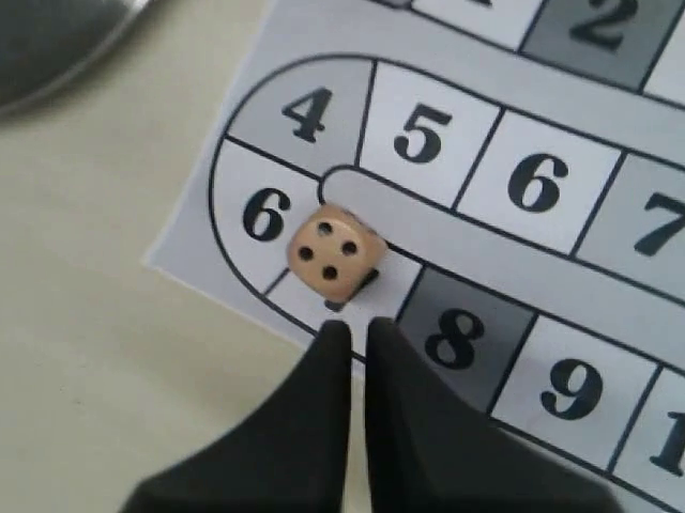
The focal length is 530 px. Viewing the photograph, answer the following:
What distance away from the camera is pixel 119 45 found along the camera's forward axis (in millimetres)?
238

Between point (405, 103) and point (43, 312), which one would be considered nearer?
point (405, 103)

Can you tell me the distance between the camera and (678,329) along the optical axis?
0.627 feet

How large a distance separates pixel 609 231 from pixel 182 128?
178 millimetres

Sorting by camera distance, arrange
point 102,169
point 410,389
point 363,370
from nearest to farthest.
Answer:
point 410,389 < point 363,370 < point 102,169

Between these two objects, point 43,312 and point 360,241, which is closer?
point 360,241

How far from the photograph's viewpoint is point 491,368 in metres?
0.20

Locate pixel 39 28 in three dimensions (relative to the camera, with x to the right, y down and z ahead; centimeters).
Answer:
(-13.6, -9.3, 23.9)

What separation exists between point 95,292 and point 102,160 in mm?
59

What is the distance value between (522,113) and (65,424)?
0.24 metres

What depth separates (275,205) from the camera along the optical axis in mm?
222

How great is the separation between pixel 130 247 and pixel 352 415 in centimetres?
12.0

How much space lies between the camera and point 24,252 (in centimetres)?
24.4

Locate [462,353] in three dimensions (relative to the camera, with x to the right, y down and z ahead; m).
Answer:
(0.047, 0.046, 0.206)

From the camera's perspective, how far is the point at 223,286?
0.738 ft

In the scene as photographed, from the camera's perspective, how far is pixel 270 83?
224mm

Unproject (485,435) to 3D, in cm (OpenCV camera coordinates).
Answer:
(1.9, 2.7, 7.0)

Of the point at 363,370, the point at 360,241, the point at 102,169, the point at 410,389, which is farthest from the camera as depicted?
the point at 102,169

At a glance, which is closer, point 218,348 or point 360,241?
point 360,241

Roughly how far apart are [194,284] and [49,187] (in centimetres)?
8.4

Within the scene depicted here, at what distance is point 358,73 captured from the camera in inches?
8.54

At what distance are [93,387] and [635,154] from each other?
0.792 feet

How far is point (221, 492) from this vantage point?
53mm
